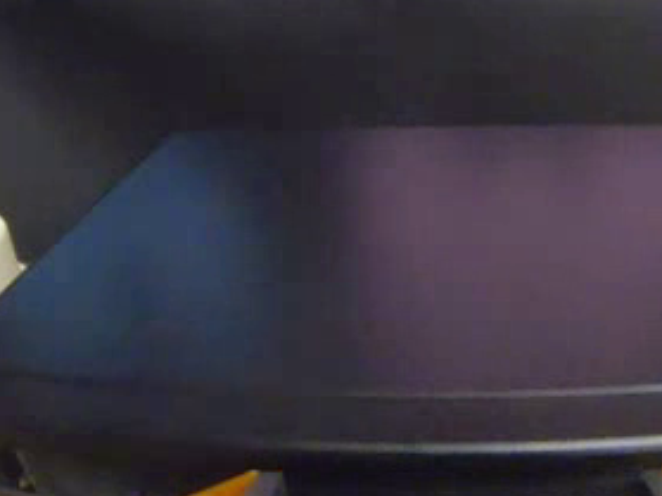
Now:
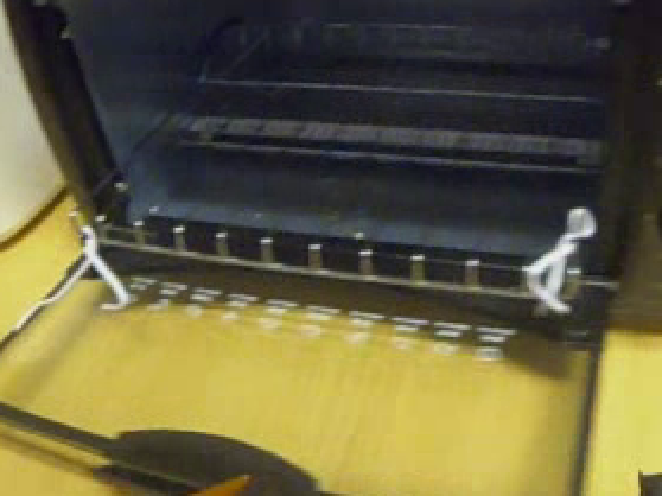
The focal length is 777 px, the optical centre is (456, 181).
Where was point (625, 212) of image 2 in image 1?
out of view
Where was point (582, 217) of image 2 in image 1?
out of view
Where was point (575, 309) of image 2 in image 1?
out of view
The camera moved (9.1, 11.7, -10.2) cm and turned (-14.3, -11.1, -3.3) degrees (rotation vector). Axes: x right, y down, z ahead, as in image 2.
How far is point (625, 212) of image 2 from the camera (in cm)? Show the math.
Same point in image 1: out of view, so can't triangulate
Depth ≈ 30.5 cm
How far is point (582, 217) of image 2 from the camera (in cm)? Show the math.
Same point in image 1: out of view, so can't triangulate
Depth ≈ 31.5 cm
